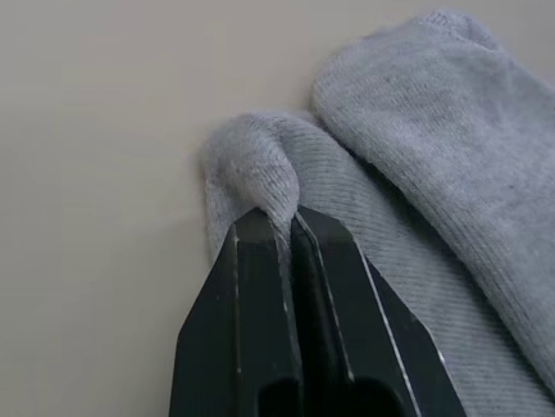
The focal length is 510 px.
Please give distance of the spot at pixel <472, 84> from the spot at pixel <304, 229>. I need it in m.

About 0.081 m apart.

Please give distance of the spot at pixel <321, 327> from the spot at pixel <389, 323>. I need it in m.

About 0.009 m apart.

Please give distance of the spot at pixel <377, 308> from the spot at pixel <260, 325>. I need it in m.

About 0.016 m apart.

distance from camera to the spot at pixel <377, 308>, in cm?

6.9 cm.

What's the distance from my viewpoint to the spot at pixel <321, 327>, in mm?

Maybe 67 mm.

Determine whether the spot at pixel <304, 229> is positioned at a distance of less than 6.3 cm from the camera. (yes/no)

no

